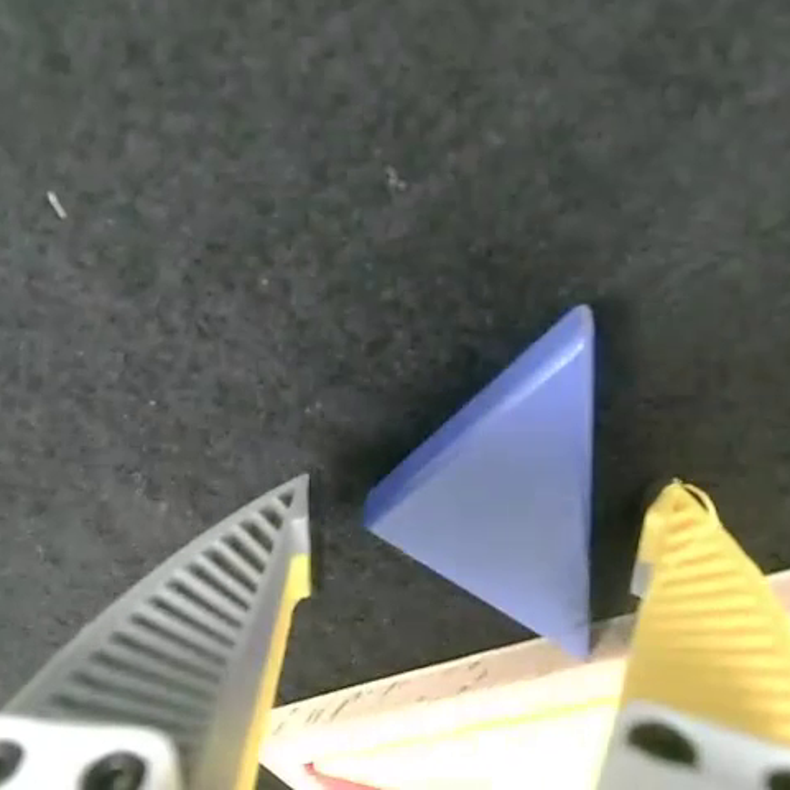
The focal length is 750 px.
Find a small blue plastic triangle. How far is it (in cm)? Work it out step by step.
Pixel: (487, 506)
Endpoints: (388, 477), (592, 481)
Size in the image = √((592 − 388)² + (481 − 477)²) = 204 px
Physical size ≈ 3.2 cm
Depth = focal length × physical size / size in the image = 750 × 3.2 / 204 = 11.8 cm
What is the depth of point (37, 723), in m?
0.07
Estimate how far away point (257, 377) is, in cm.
11.4
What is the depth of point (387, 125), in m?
0.09
